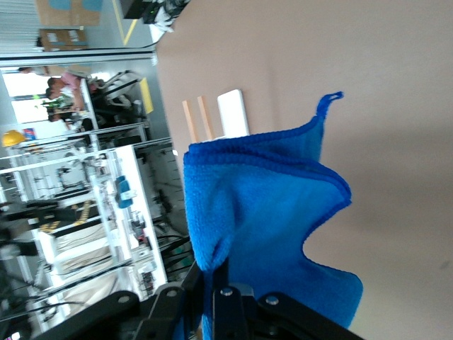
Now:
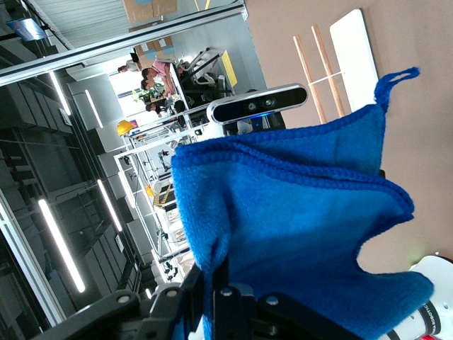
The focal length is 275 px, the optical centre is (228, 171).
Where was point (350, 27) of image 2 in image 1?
[233, 102]
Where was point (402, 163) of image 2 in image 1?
hidden
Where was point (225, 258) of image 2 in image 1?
on the gripper
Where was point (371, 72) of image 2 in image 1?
hidden
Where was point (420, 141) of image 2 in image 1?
hidden
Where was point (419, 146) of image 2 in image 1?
hidden
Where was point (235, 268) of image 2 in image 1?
moved
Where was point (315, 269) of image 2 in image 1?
moved
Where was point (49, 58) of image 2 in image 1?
out of view
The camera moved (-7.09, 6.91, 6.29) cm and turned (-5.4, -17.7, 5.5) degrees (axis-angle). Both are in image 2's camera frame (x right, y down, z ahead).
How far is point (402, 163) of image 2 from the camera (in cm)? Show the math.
Same point in image 1: hidden, so can't triangulate
Depth ≈ 67.4 cm
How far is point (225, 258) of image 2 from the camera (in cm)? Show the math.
Same point in image 1: it moves with the camera, so can't triangulate
Depth ≈ 15.0 cm
